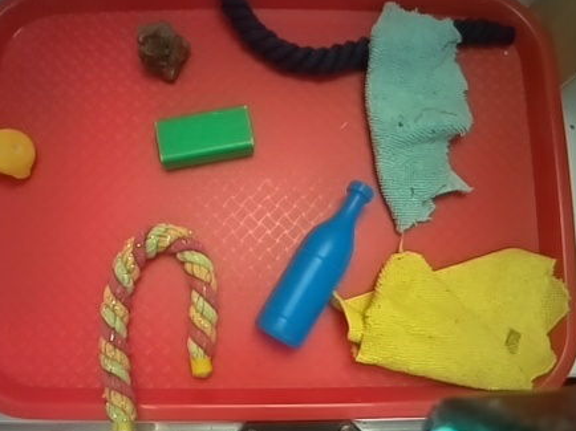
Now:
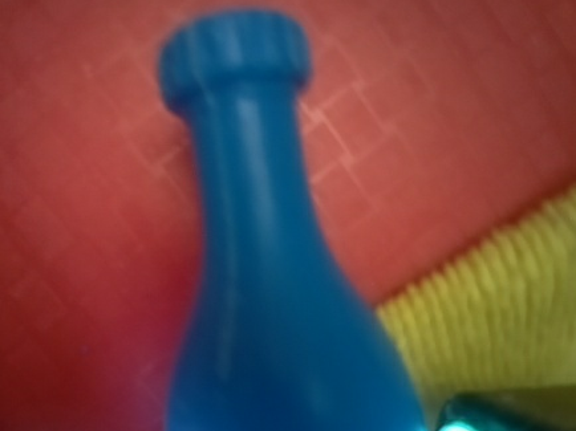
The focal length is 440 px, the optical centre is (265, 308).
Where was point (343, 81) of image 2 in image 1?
[302, 214]
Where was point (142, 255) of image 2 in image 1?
[260, 260]
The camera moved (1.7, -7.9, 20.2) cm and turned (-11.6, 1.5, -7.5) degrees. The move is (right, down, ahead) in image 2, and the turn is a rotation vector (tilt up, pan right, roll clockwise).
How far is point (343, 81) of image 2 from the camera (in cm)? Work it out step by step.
Same point in image 1: (302, 214)
Lens distortion: small
With the camera's turn undone = (302, 214) rotated by (11.6, -1.5, 7.5) degrees = (311, 121)
Shift in y = 121 - 81 = 40 px
Pixels from centre = 121 - 308 = -187 px
Depth = (focal length · move down - pixels from centre · move ahead) / shift = (440 · (-7.9) - (-187) · 20.2) / 40 = (-3476 - (-3777.4)) / 40 = 301.4 / 40 = 7.5 cm
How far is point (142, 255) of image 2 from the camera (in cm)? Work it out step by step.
Same point in image 1: (260, 260)
Lens distortion: small
With the camera's turn undone = (260, 260) rotated by (11.6, -1.5, 7.5) degrees = (261, 166)
Shift in x = 261 - 142 = 119 px
Pixels from centre = 261 - 265 = -4 px
Depth = (focal length · move right - pixels from centre · move ahead) / shift = (440 · 1.7 - (-4) · 20.2) / 119 = (748 - (-80.8)) / 119 = 828.8 / 119 = 7.0 cm
